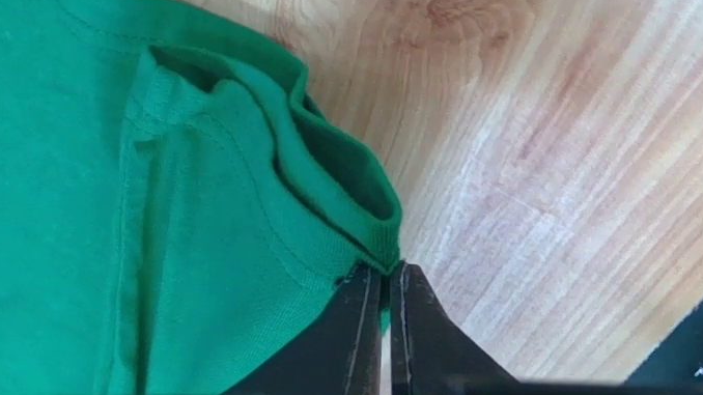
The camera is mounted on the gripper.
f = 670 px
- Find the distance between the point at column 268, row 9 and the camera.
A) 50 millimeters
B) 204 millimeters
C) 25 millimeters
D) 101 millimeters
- B
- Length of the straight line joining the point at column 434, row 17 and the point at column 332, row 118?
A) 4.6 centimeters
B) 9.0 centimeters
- A
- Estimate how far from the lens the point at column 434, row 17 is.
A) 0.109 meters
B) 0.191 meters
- B
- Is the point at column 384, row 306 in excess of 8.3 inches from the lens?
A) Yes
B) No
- B
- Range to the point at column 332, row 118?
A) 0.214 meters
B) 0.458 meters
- A
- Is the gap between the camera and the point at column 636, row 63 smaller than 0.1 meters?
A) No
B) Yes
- A
